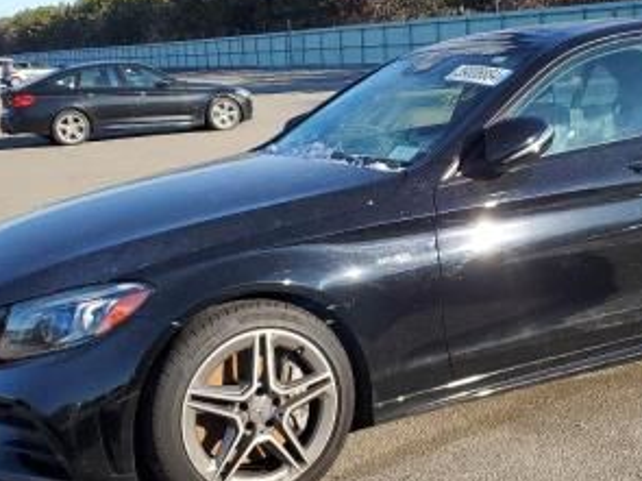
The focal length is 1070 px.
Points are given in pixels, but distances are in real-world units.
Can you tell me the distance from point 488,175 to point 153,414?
1503mm

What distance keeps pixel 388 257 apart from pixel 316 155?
92 cm

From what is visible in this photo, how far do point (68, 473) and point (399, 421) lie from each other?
1.35 metres

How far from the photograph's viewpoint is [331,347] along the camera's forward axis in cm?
375

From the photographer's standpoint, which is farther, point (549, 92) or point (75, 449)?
point (549, 92)

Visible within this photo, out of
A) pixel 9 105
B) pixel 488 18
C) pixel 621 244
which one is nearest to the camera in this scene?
pixel 621 244

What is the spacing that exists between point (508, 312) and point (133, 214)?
4.76 ft

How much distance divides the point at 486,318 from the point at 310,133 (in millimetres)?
1475

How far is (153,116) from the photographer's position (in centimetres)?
2042

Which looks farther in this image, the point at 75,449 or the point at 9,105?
the point at 9,105

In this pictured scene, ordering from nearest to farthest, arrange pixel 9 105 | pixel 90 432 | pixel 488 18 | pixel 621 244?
pixel 90 432 → pixel 621 244 → pixel 9 105 → pixel 488 18

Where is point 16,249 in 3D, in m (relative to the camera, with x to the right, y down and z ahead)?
(-1.10, 0.03, 4.04)

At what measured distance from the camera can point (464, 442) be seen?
4.19 m

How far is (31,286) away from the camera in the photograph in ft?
12.1

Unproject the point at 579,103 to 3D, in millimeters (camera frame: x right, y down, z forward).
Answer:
(1062, -564, 4317)

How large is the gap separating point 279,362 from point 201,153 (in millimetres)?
13021

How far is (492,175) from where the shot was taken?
400cm

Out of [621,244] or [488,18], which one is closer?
[621,244]

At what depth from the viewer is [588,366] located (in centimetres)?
417

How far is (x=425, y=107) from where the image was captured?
14.7ft

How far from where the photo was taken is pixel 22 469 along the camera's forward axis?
364 cm

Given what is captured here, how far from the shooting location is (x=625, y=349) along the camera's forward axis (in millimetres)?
4237

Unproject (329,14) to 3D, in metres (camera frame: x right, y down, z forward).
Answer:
(0.73, -16.63, 79.53)
